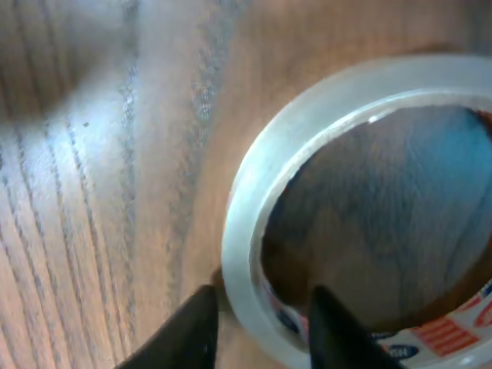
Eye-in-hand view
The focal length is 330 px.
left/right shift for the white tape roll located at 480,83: right 0.049 m
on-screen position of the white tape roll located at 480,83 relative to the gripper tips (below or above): above
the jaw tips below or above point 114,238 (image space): below
